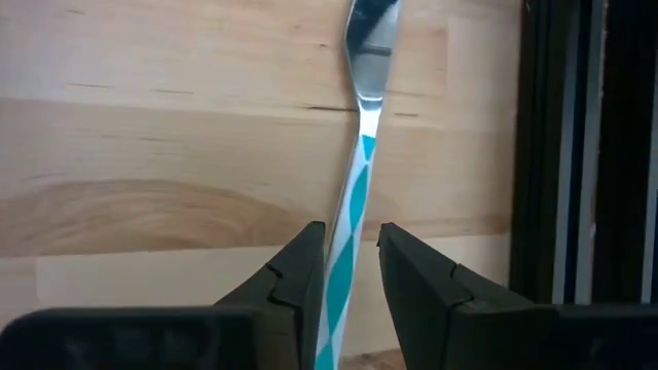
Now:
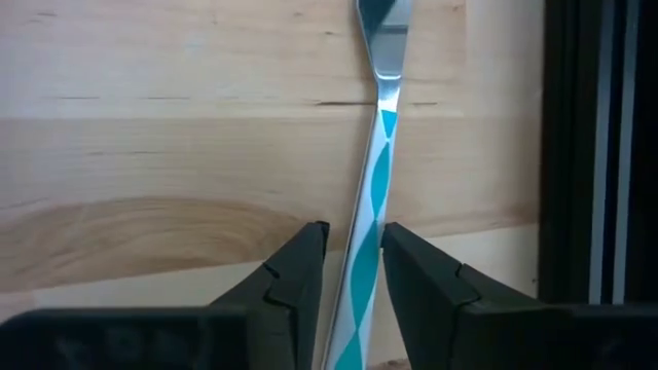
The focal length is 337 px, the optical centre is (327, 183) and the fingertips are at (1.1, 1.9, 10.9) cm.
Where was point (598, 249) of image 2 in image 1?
[562, 257]
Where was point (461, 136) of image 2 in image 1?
[439, 146]
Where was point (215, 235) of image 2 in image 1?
[209, 220]
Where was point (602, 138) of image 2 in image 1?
[567, 160]
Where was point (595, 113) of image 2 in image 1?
[560, 137]
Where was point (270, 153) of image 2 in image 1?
[264, 149]
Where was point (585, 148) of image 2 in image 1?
[551, 167]
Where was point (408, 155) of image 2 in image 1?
[390, 160]
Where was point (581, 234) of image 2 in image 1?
[546, 244]
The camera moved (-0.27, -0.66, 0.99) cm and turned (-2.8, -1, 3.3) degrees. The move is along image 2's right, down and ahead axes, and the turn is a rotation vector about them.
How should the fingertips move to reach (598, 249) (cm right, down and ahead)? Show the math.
In image 1: (562, 257)
Lens distortion: small
Corrected for the turn = (562, 257) rotated by (2.8, 1, -3.3) degrees = (572, 227)
Disparity in x = 572 - 598 = -26 px
Pixels from centre = 572 - 327 = 245 px
Depth = (focal length × move right - pixels from centre × move ahead) / disparity = (337 × (-0.27) - 245 × 0.99) / (-26) = (-90.99 - 242.55) / (-26) = -333.54 / (-26) = 12.8 cm
Right of the camera ≈ 10.5 cm
Down from the camera ≈ 2.5 cm
From the fingertips = (right, down, depth) - fingertips = (10.5, 2.5, 12.8) - (1.1, 1.9, 10.9) = (9.4, 0.6, 1.9) cm
Between the fingers? no
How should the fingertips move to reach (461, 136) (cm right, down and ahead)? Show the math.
In image 1: (439, 146)
Lens distortion: small
Corrected for the turn = (439, 146) rotated by (2.8, 1, -3.3) degrees = (444, 122)
Disparity in x = 444 - 461 = -17 px
Pixels from centre = 444 - 327 = 117 px
Depth = (focal length × move right - pixels from centre × move ahead) / disparity = (337 × (-0.27) - 117 × 0.99) / (-17) = (-90.99 - 115.83) / (-17) = -206.82 / (-17) = 12.2 cm
Right of the camera = (x - centre x) × depth / focal length = (461 - 327) × 12.2 / 337 = 4.9 cm
Down from the camera = (y - centre y) × depth / focal length = (136 - 183) × 12.2 / 337 = -1.7 cm
From the fingertips = (right, down, depth) - fingertips = (4.9, -1.7, 12.2) - (1.1, 1.9, 10.9) = (3.8, -3.6, 1.3) cm
Between the fingers? no
